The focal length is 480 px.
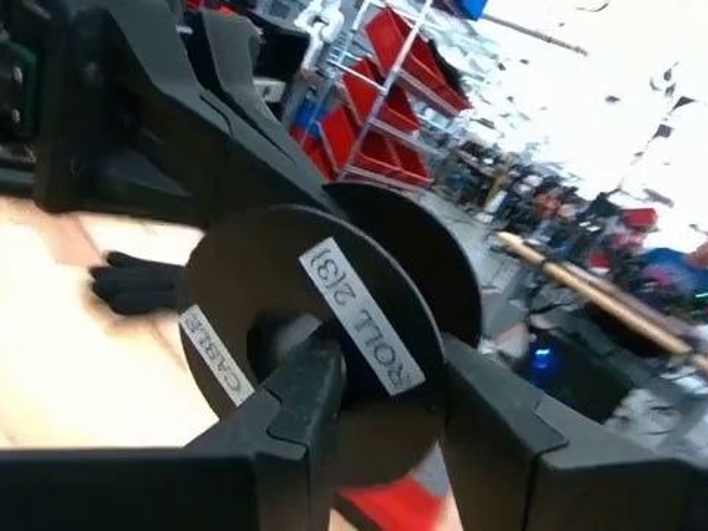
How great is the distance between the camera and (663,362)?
2.234 meters

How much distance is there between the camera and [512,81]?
13.440ft

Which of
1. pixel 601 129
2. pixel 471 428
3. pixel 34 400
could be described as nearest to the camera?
pixel 471 428

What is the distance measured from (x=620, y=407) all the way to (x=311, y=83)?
8.670 ft

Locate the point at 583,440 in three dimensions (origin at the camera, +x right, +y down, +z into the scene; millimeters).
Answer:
(29, 22, 61)

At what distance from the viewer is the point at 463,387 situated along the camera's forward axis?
3.23 inches

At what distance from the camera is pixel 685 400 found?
219.5 centimetres

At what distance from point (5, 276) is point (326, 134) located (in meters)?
2.932

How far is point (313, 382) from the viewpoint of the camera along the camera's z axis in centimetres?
7.7

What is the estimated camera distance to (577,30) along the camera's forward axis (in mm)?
3832

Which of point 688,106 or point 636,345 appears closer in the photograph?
point 636,345

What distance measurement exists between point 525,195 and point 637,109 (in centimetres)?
101.3

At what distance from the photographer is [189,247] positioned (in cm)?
56.6

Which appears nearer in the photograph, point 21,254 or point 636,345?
point 21,254

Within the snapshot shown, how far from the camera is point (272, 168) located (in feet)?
0.395

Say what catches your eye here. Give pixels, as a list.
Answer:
- black cable spool (328, 332)

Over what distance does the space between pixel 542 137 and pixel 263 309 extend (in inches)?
171.23

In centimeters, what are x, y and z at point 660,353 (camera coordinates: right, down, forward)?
(142.9, 41.1, 224.0)
